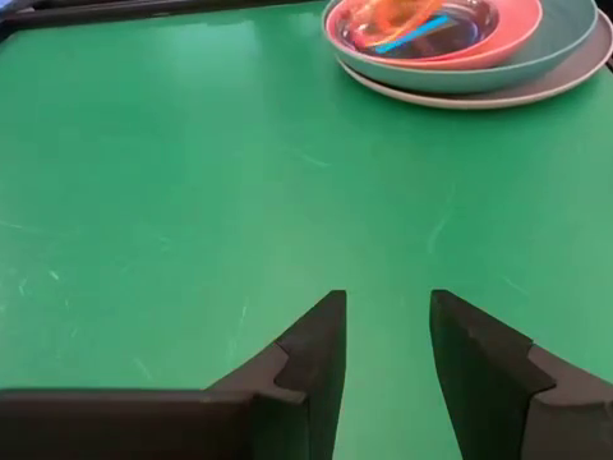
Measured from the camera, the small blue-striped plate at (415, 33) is 389 millimetres away.
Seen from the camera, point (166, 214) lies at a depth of 313 millimetres.
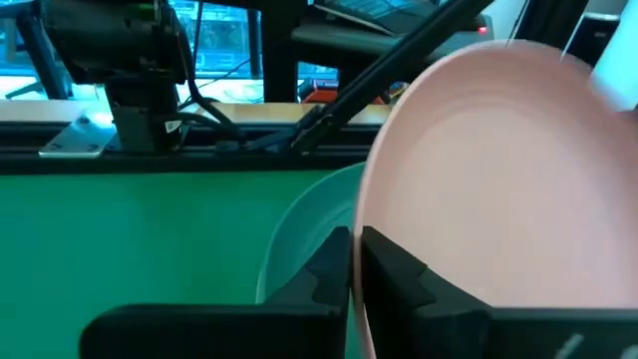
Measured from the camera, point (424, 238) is 130 millimetres away.
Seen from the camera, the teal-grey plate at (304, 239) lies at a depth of 192 millimetres.
